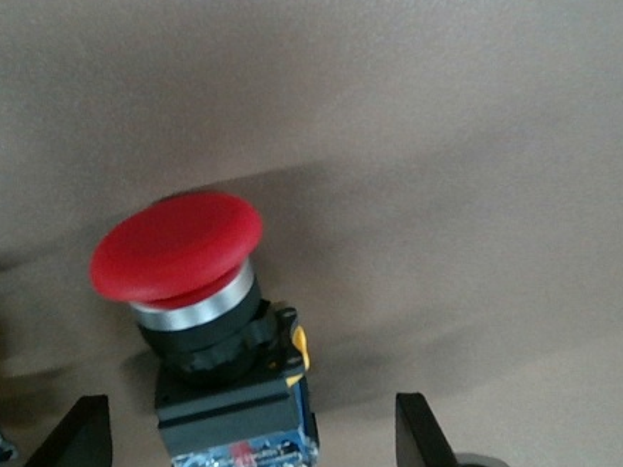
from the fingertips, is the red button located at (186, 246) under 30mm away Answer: No
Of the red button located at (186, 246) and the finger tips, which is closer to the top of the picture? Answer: The red button located at (186, 246)
